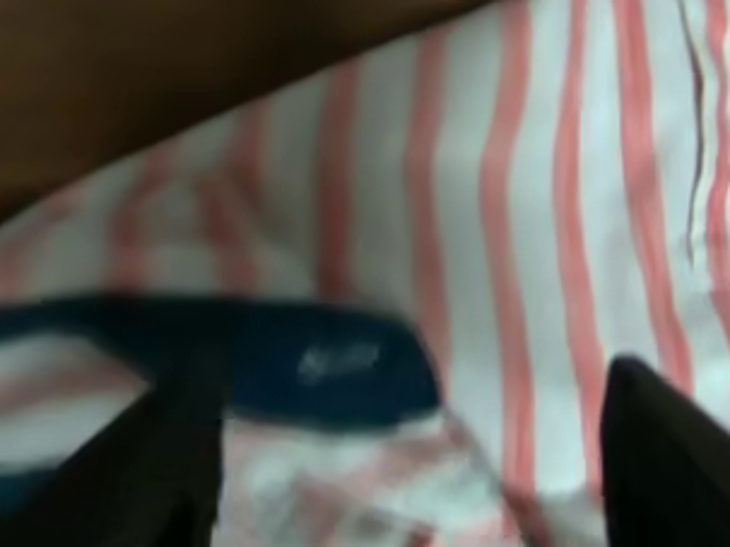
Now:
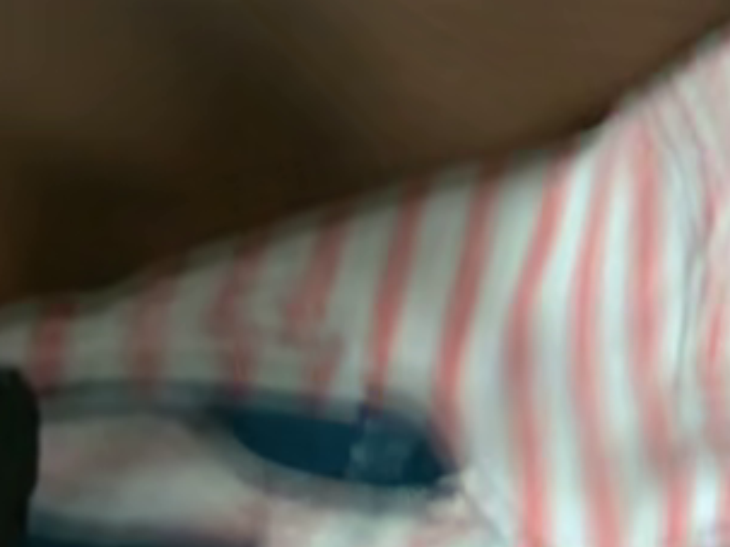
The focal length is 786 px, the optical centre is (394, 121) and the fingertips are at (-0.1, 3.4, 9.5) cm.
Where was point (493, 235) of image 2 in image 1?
[449, 84]
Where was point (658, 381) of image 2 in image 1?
[663, 245]
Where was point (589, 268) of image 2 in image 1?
[573, 115]
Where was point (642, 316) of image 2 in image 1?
[640, 169]
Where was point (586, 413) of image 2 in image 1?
[578, 288]
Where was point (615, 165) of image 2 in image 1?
out of view
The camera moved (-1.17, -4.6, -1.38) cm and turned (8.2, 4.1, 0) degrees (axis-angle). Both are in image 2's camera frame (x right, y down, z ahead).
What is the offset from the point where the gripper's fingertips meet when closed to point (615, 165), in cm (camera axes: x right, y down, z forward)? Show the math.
Match in image 1: out of view, so can't triangulate
Depth ≈ 28.2 cm
Right of the camera = (x - centre x) * depth / focal length = (615 - 394) * 28.2 / 786 = 7.9 cm
Down from the camera = (y - centre y) * depth / focal length = (165 - 121) * 28.2 / 786 = 1.6 cm
Offset = (right, down, depth) - fingertips = (7.9, 1.6, 28.2) - (-0.1, 3.4, 9.5) = (8.0, -1.8, 18.7) cm
If I closed now, would that point be between the fingertips? no
